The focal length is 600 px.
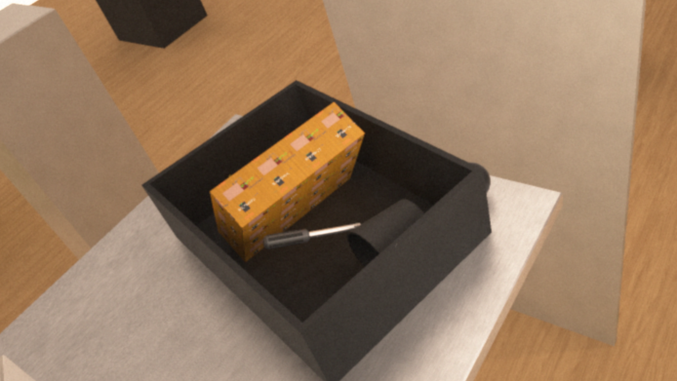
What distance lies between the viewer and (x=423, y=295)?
0.77m

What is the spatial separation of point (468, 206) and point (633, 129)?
0.56 m

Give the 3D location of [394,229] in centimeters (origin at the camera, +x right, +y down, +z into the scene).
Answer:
(7.2, 5.0, 76.6)

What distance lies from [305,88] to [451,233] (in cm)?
37.4

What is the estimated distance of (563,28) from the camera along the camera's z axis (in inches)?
41.30

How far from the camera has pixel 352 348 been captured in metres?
0.71

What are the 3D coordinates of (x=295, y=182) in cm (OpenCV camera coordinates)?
(-5.6, -1.0, 79.1)

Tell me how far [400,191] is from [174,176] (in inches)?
13.55

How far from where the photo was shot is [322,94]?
95.7cm

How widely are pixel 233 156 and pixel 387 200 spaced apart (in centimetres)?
26.2

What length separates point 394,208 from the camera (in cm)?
79.3

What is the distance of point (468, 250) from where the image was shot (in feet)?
2.62

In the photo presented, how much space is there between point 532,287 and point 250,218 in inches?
44.60

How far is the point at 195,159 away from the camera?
0.94m

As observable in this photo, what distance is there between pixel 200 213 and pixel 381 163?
30.5 cm

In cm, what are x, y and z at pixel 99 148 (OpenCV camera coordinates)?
(-79.3, -14.0, 204.7)

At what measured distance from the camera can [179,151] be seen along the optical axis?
9.433 feet

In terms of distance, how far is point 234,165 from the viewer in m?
0.99
